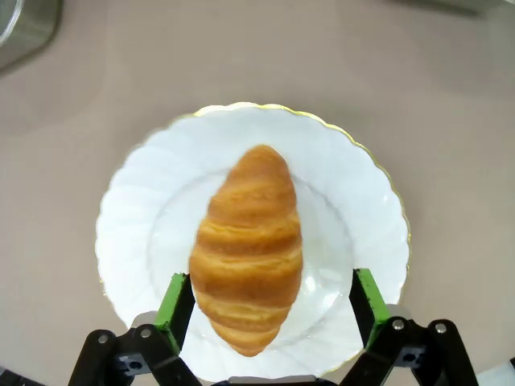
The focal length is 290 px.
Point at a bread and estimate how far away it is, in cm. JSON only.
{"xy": [248, 257], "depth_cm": 15.1}
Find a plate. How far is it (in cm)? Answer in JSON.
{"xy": [129, 233], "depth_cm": 18.8}
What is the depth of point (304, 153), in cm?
16.8
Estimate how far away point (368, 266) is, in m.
0.19
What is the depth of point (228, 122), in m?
0.16
